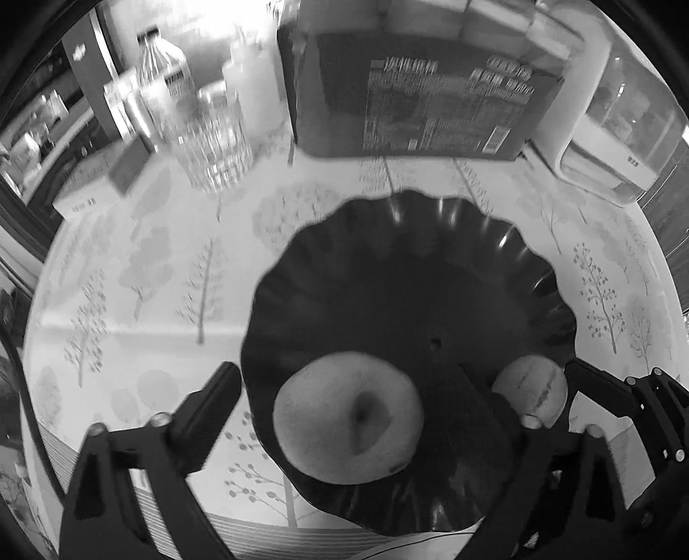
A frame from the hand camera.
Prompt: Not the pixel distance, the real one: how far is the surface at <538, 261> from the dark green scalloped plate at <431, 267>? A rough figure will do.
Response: I'd say 10 centimetres.

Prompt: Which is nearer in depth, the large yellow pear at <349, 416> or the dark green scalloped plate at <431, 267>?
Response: The large yellow pear is closer to the camera.

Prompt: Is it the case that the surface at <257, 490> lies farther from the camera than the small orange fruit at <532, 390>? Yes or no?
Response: yes

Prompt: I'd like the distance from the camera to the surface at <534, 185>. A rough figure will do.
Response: Looks like 24 centimetres.

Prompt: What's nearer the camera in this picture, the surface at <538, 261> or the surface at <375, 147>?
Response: I'd say the surface at <538, 261>.

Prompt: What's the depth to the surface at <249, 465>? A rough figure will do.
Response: The camera is 14 centimetres from the surface at <249, 465>.

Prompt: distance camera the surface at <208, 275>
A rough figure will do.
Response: The depth is 20 centimetres.

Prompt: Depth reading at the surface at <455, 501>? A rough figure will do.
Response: It's 11 centimetres away.

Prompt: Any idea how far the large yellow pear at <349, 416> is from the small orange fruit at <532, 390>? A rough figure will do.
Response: It comes to 10 centimetres.

